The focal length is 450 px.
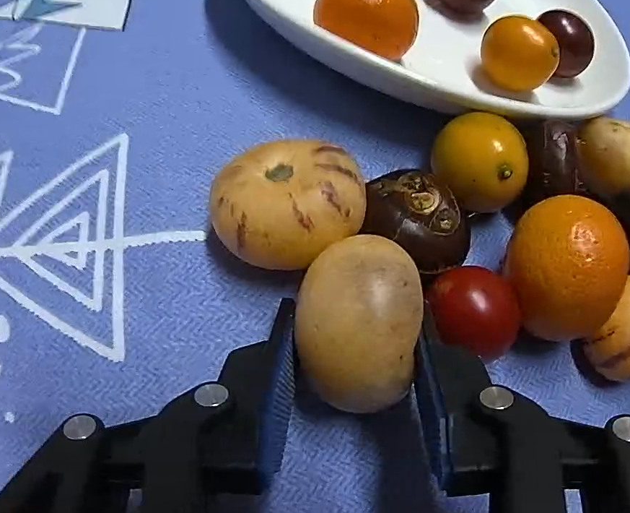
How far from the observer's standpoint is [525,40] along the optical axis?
0.544 ft

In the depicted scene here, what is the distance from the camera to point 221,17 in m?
0.203

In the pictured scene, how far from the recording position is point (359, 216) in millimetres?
122

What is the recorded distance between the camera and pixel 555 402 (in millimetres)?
131

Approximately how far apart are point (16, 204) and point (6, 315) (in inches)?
1.72

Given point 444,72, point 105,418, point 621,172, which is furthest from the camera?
point 444,72

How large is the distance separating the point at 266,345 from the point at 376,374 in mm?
26

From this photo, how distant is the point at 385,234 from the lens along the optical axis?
133 mm

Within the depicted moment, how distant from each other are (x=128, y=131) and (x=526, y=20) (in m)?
0.182

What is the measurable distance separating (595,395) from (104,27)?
27.7 centimetres

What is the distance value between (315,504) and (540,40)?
7.95 inches

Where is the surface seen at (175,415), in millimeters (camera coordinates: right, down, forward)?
(-26, 30, 76)

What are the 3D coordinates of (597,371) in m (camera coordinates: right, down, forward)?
(0.103, 0.047, 0.138)

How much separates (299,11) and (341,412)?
0.186m

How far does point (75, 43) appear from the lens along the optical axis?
182 millimetres

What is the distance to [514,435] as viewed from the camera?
0.067 m

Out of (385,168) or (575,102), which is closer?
(385,168)

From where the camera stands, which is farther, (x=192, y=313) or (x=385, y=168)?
(x=385, y=168)

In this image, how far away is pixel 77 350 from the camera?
4.72 inches

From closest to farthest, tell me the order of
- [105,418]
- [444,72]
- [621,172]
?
[105,418] → [621,172] → [444,72]

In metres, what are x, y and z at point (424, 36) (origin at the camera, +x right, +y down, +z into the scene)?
(0.057, -0.114, 0.207)

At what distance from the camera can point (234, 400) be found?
0.269ft
